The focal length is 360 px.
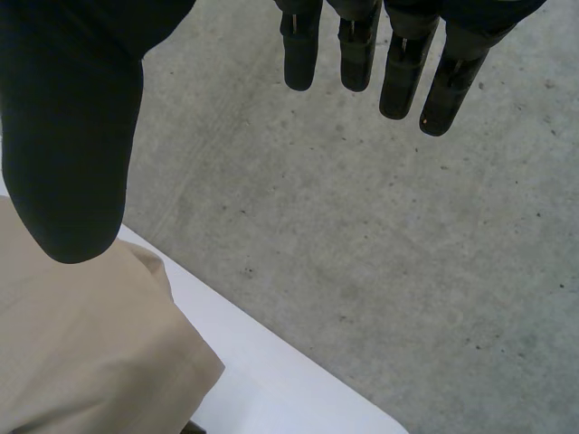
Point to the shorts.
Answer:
[82,344]

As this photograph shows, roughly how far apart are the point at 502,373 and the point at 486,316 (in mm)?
115

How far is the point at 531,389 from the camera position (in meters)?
0.648

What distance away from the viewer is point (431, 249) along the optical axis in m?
0.654

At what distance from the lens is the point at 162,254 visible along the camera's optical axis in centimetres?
73.6

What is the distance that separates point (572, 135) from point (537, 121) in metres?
0.059

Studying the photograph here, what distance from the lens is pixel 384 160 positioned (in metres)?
0.654

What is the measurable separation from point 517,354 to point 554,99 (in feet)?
1.492

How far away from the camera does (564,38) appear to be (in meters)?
0.586

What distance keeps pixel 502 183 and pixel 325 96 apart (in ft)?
1.154

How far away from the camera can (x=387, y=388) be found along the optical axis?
695 mm

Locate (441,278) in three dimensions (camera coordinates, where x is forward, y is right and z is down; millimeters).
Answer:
(655, 287, 118)

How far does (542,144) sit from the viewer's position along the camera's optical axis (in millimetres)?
604

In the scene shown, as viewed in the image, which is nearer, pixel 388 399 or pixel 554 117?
pixel 554 117

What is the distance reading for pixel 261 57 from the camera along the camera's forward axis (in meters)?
0.674

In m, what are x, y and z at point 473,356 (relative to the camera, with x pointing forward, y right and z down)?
(0.660, 0.350, 0.267)
